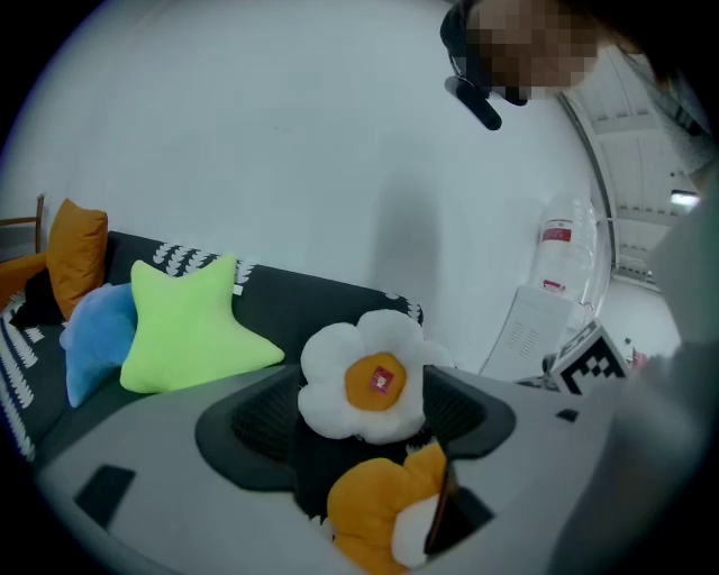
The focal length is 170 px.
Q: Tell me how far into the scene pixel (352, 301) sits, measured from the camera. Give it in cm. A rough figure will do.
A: 43
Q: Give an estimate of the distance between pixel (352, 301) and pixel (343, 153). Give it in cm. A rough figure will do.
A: 40
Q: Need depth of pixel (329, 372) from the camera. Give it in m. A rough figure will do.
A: 0.32
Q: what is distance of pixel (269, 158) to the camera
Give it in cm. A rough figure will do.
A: 34
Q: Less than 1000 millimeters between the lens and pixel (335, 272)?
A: Yes.
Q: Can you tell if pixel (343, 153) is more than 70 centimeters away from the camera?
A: No.
